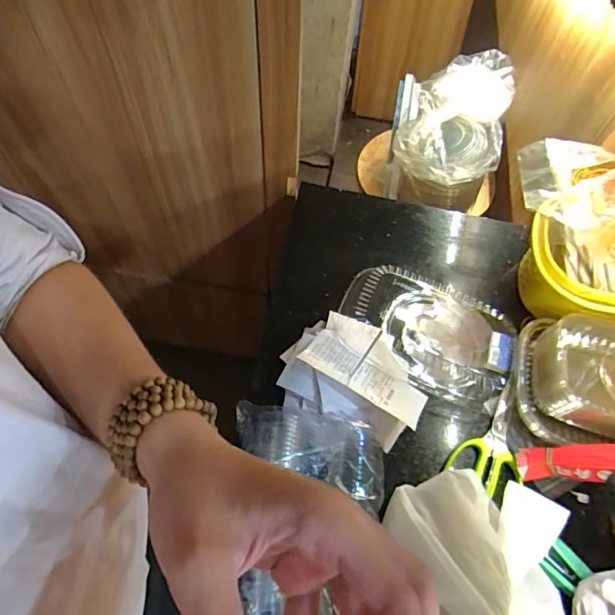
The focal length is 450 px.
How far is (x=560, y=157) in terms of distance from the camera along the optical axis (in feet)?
1.802

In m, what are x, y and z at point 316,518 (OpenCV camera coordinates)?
(0.004, 0.085, 0.182)

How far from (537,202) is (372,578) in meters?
0.474

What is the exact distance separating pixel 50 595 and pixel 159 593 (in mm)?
158

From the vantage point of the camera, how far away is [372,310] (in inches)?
22.94

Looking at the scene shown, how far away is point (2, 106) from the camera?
2.243 feet

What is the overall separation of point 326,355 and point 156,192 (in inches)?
18.20

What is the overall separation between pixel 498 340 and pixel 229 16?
0.516 metres

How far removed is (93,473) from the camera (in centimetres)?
26.7

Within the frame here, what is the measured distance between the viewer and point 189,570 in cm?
16.9

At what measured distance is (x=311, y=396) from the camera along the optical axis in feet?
1.706

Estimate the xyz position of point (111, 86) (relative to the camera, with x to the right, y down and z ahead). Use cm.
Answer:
(-27.0, -30.5, 62.7)

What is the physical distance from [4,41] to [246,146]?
0.331m

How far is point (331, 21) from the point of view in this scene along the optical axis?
1.331m

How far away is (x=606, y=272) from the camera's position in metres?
0.520

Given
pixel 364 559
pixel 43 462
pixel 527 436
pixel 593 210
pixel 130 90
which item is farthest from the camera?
pixel 130 90

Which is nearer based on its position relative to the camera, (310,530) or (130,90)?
(310,530)

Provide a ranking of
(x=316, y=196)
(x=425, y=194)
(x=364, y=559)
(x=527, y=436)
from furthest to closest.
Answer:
1. (x=425, y=194)
2. (x=316, y=196)
3. (x=527, y=436)
4. (x=364, y=559)

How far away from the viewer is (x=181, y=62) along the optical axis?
0.580m

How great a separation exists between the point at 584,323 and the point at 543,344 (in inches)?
1.94

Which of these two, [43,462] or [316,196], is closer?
[43,462]

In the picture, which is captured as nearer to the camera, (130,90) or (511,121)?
(130,90)

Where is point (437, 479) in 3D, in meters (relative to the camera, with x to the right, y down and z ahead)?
(0.134, 0.177, 0.469)
